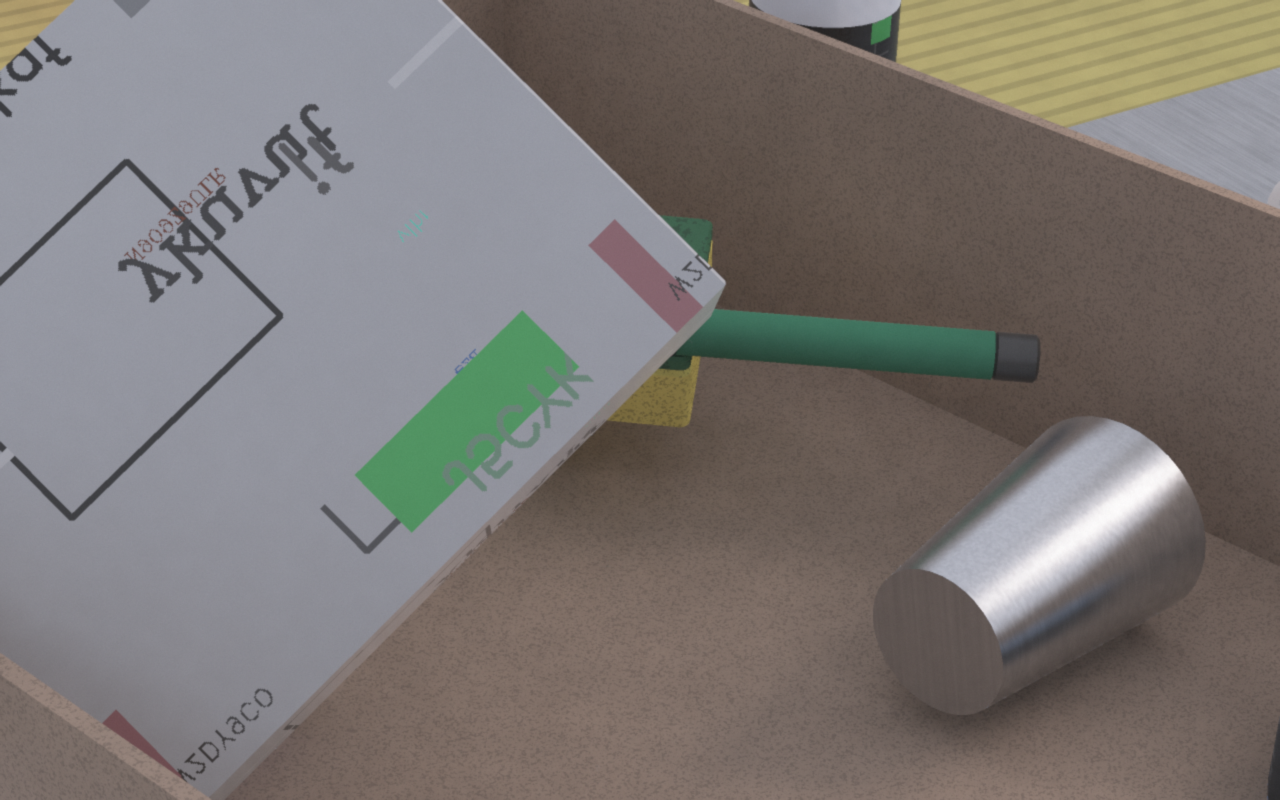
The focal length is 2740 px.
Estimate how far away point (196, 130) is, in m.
0.70
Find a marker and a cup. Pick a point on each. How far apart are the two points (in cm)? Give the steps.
Marker: pixel (866, 346), depth ≈ 84.1 cm
Cup: pixel (1042, 567), depth ≈ 76.8 cm
Difference across the image ≈ 7.7 cm
Depth difference = 84.1 - 76.8 = 7.3 cm
Distance = √(difference across the image² + depth difference²) = √(7.7² + 7.3²) = 10.6 cm
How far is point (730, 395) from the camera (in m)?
0.94
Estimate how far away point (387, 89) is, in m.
0.71
